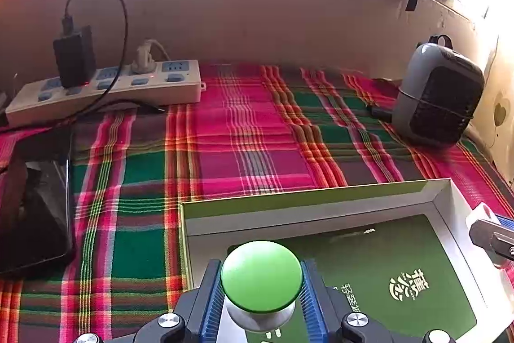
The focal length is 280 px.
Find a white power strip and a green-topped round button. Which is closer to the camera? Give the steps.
White power strip: at (173, 82), depth ≈ 27.8 cm
Green-topped round button: at (261, 275), depth ≈ 10.7 cm
Compare the depths: 10.7 < 27.8
Answer: green-topped round button
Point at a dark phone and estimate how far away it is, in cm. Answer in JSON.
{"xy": [34, 234], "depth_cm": 15.1}
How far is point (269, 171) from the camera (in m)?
0.24
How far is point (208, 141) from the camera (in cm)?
25.3
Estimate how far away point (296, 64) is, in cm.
40.8
